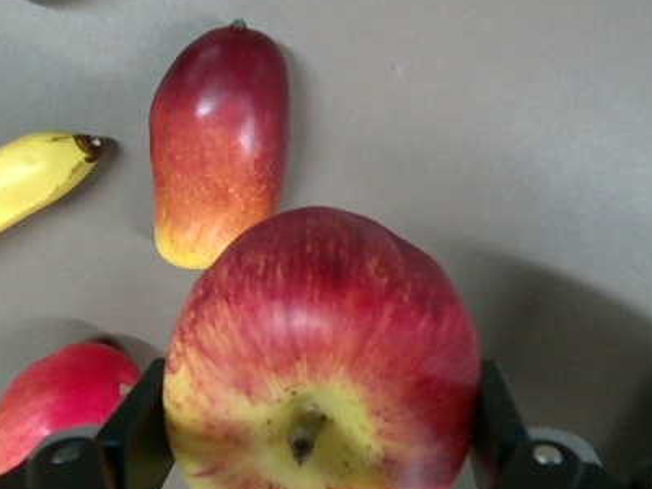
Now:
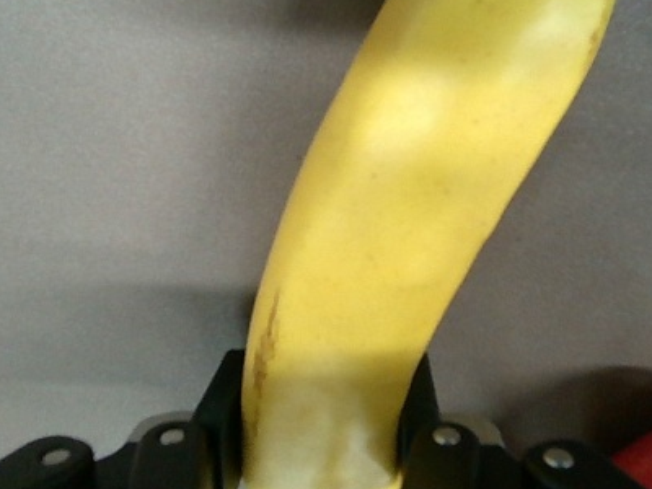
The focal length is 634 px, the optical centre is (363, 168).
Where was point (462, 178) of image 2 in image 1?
out of view
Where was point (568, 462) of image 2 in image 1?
on the gripper
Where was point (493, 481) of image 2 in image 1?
on the gripper
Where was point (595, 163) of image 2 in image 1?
[69, 213]
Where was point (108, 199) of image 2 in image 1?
out of view
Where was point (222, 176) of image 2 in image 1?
out of view
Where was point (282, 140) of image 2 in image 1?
out of view
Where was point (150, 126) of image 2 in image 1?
out of view
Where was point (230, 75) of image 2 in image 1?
out of view
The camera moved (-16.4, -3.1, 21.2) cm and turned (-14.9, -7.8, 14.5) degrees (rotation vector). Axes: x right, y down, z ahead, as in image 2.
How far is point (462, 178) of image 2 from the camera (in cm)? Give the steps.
In image 1: out of view, so can't triangulate
Depth ~ 10.3 cm
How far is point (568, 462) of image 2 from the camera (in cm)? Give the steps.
In image 1: it moves with the camera, so can't triangulate
Depth ~ 10.7 cm
